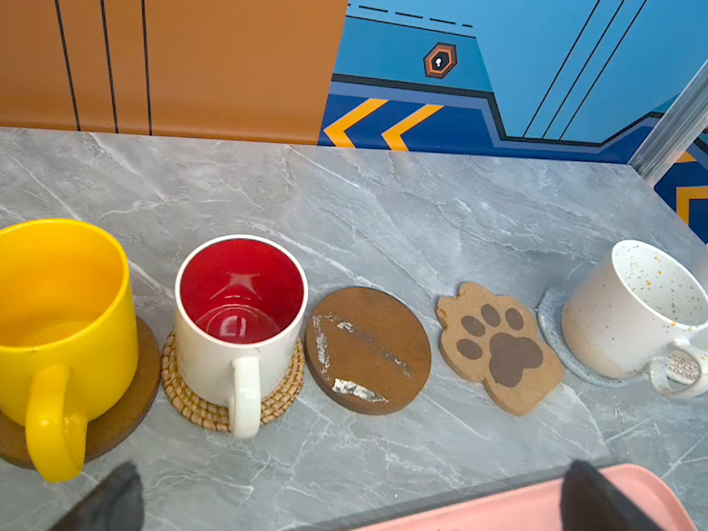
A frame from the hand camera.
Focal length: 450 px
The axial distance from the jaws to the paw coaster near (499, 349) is 265 mm.
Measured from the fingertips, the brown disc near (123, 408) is 258 mm away.
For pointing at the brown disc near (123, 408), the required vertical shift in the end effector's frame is down.
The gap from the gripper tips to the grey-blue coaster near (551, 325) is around 417 mm.
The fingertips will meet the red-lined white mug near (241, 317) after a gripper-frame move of 83 mm to the left, 124 mm down and 223 mm forward.
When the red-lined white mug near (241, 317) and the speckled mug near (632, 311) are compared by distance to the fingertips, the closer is the red-lined white mug.
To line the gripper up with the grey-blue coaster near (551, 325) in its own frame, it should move 205 mm to the right and 197 mm down.
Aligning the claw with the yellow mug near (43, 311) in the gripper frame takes 194 mm to the left and 83 mm down.
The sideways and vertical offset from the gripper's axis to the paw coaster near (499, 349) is 139 mm to the right and 190 mm down.
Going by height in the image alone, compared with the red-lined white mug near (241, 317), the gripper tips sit lower.
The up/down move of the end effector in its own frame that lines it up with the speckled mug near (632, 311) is 132 mm down.
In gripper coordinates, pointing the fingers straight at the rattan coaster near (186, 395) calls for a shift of 115 mm to the left and 151 mm down.
